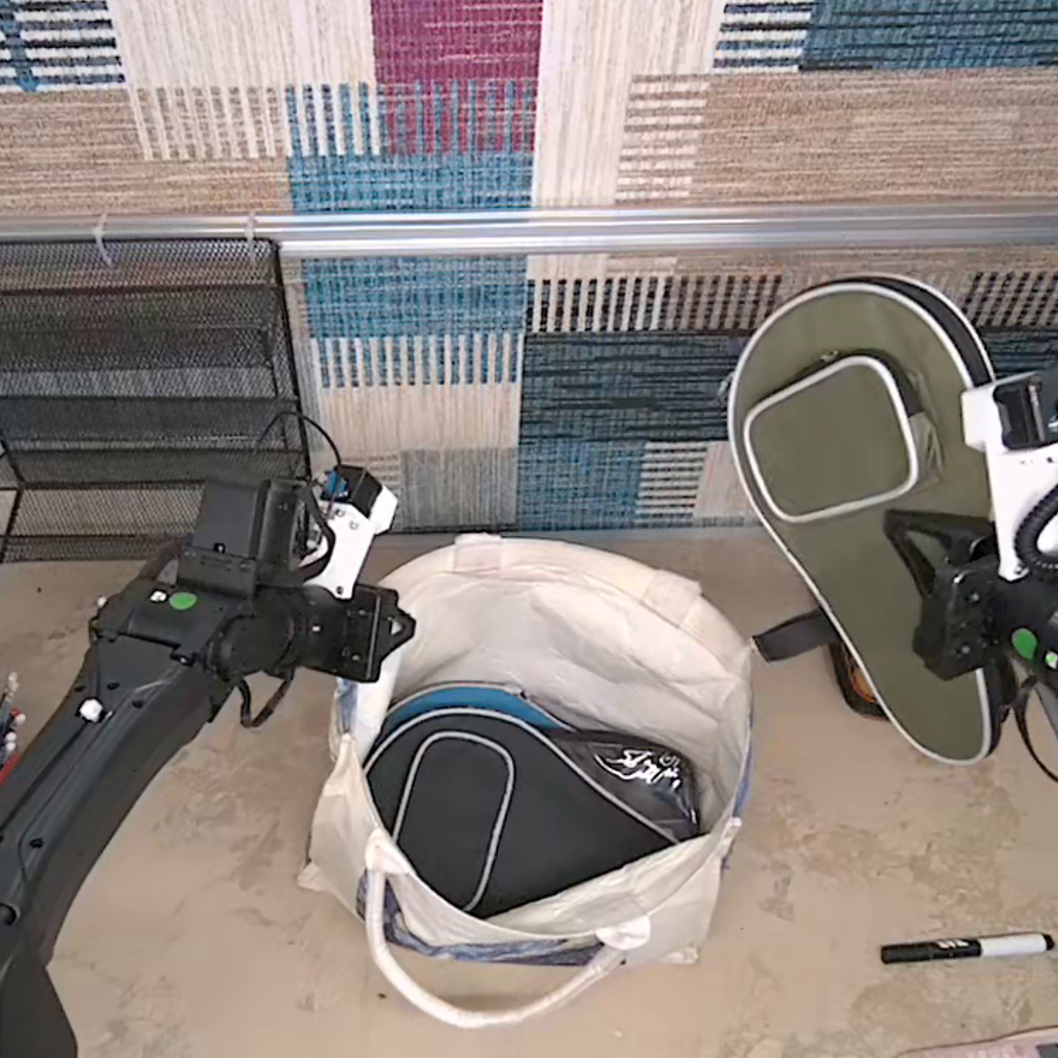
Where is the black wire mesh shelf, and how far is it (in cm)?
(142, 382), 111.7 cm
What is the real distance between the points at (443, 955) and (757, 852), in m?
0.337
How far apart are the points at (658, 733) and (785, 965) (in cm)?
22.8
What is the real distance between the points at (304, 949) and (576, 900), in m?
0.287
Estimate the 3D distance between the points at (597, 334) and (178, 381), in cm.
43.1
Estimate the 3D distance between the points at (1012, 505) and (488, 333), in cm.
65.7
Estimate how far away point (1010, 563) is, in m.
0.502
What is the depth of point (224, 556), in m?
0.653
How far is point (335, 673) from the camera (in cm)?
75.8
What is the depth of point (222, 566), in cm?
65.3
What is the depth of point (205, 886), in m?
0.966
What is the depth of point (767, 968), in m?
0.912
